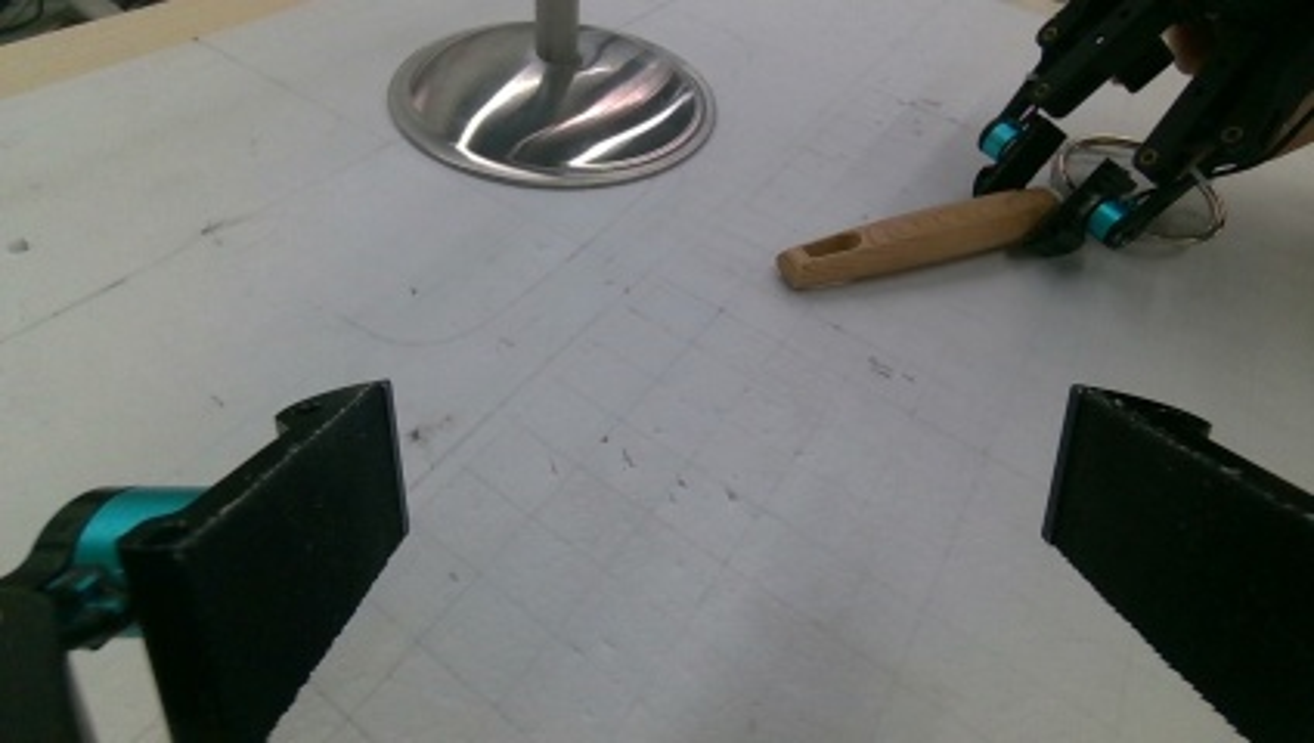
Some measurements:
Query: open gripper how much for the handle at (956,230) (mm)? Tell me briefly.
Result: The handle at (956,230) is approximately 19 mm in width.
Query: Tell me how far into the scene the handle at (956,230) sits, measured from the camera. Report lengths in mm. Tell me briefly.
Result: From the lens, the handle at (956,230) is about 255 mm away.
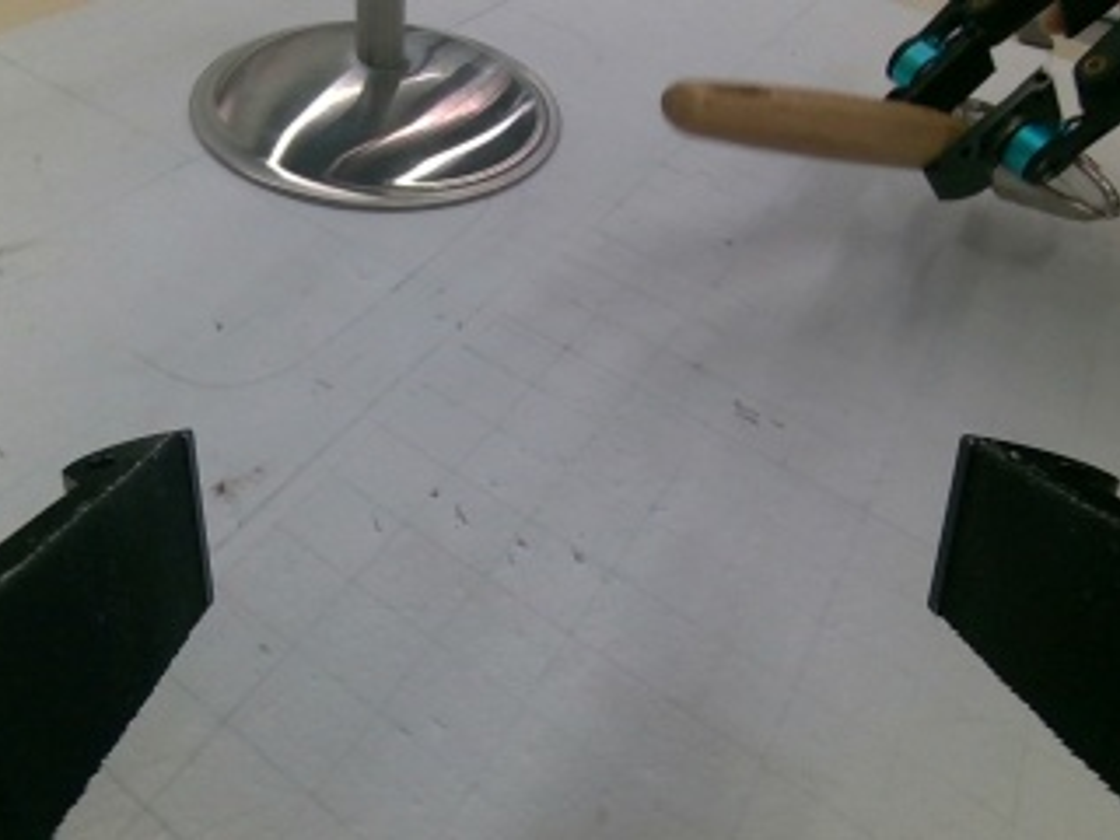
Query: Tell me how far into the scene the handle at (799,120) sits, measured from the camera. Report lengths in mm. Tell me briefly.
Result: From the lens, the handle at (799,120) is about 223 mm away.
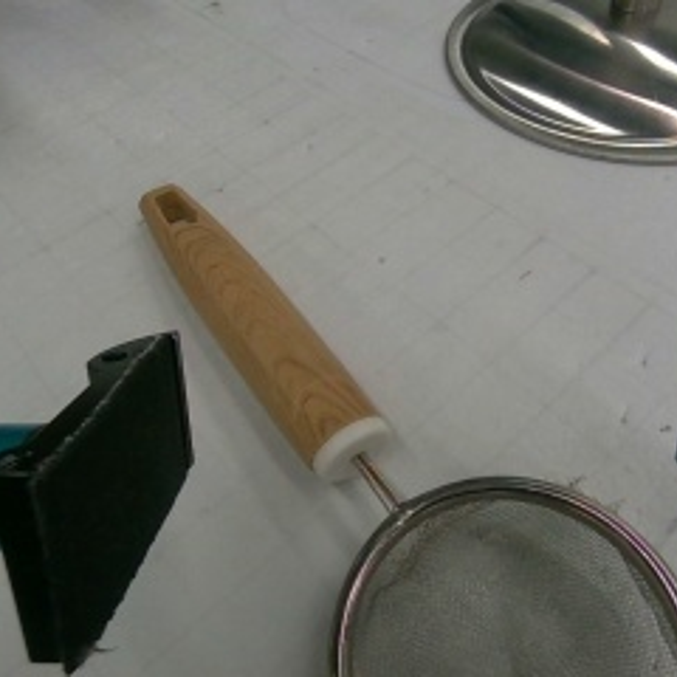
Query: Tell me how far into the scene the handle at (300,382) sits, measured from the camera. Report lengths in mm. Tell me briefly.
Result: From the lens, the handle at (300,382) is about 145 mm away.
